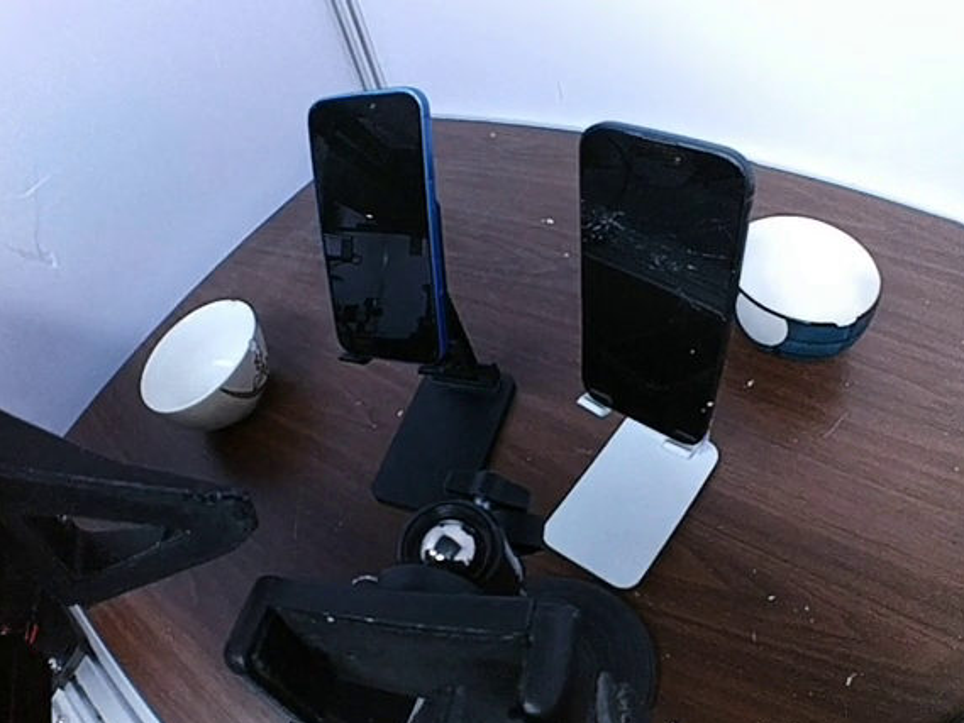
Input: Suppose a hand presses on the camera-view left side of the phone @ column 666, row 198 and shoves it sideways; will the phone go away from the gripper or toward the gripper?
Output: away from the gripper
Input: Which side edge, left or right, could the phone reach with the shorter sideways trip?
Output: right
